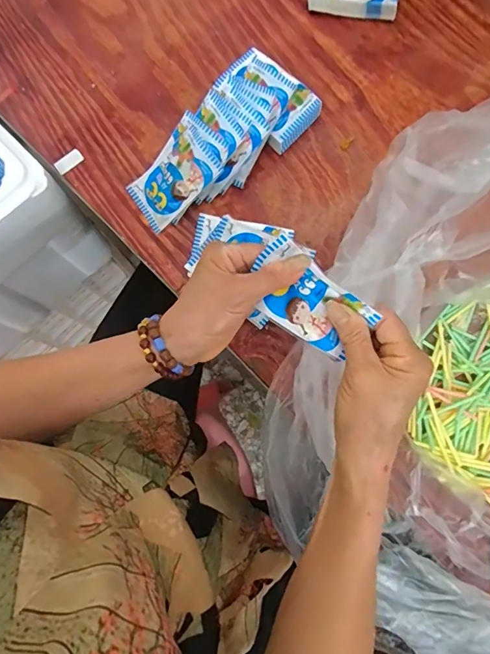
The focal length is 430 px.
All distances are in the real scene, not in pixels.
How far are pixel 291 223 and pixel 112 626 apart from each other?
1.296 feet

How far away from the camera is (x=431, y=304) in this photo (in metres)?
0.456

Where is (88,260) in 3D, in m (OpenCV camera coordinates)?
(-0.231, -0.098, 0.644)

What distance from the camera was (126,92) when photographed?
522 millimetres

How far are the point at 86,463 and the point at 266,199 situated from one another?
32.8cm

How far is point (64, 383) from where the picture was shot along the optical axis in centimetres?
34.1

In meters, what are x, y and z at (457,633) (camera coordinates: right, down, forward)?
(0.181, 0.262, 0.364)

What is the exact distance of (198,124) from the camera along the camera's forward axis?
1.504 ft

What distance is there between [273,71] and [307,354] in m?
0.306

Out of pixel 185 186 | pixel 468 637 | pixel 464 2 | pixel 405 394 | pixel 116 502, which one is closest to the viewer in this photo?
pixel 405 394

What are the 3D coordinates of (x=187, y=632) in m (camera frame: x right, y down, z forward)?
(-0.043, 0.229, 0.325)

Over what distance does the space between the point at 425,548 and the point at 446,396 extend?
14.6cm

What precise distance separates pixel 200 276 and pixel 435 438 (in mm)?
283

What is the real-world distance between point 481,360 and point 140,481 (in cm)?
34.9

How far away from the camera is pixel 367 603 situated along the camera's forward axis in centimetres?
30.3

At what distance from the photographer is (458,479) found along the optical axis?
16.16 inches

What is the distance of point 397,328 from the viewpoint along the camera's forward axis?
311 millimetres

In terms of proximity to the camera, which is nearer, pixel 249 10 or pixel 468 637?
pixel 468 637

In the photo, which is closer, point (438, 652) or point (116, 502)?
point (116, 502)

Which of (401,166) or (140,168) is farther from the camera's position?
(140,168)

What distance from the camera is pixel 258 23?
0.530m

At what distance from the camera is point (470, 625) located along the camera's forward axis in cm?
36.3

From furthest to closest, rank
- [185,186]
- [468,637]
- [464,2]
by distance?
[464,2], [185,186], [468,637]
